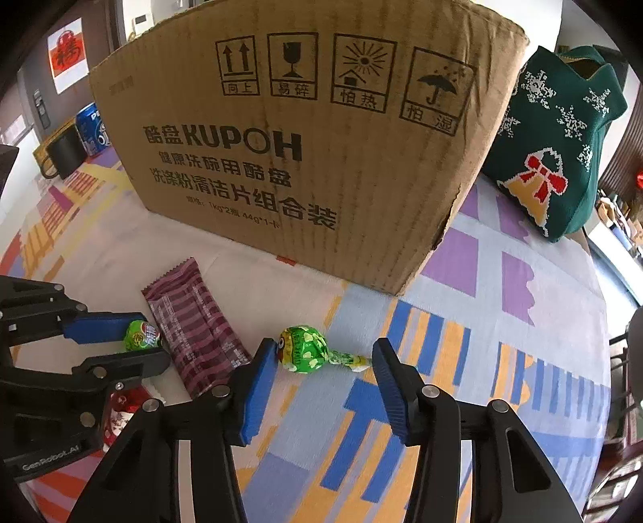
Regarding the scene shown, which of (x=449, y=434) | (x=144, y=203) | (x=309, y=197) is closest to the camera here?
(x=449, y=434)

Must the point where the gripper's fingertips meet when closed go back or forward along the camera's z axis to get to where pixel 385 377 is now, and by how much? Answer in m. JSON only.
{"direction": "back", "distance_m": 0.038}

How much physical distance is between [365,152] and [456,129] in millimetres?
31

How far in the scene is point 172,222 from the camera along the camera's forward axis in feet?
0.575

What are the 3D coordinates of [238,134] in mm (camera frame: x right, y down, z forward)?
(-35, -57, 83)

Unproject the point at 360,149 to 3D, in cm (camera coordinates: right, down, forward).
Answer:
(1.2, -4.2, 7.3)

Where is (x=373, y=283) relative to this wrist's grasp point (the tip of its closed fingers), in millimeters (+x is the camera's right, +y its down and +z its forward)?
(27, -33, 12)

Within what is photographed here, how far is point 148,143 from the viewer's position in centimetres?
10.2

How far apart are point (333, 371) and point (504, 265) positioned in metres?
0.162

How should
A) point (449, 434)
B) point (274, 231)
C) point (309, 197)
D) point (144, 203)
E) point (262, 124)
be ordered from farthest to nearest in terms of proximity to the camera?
point (144, 203) > point (274, 231) > point (309, 197) > point (262, 124) > point (449, 434)

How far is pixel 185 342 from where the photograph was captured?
4.75 inches

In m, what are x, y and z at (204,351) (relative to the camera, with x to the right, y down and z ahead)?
(-0.066, 0.040, 0.119)

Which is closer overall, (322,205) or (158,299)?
(322,205)

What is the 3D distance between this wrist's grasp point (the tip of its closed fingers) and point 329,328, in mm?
12

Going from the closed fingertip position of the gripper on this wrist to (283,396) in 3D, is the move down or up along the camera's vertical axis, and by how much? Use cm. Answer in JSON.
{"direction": "down", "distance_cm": 2.5}

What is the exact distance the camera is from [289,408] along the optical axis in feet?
0.372

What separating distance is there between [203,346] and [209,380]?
1.9 cm

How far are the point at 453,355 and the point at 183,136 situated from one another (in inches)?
7.49

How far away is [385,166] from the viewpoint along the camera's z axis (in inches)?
2.94

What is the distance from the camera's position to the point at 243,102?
6.9cm

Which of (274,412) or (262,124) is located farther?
(274,412)

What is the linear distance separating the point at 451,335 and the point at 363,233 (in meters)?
0.088

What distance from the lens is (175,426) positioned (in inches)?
2.29

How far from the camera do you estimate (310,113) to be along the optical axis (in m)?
0.067

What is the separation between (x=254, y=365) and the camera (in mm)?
90

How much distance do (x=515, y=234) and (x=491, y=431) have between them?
0.210 metres

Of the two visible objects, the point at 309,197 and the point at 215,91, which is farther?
the point at 309,197
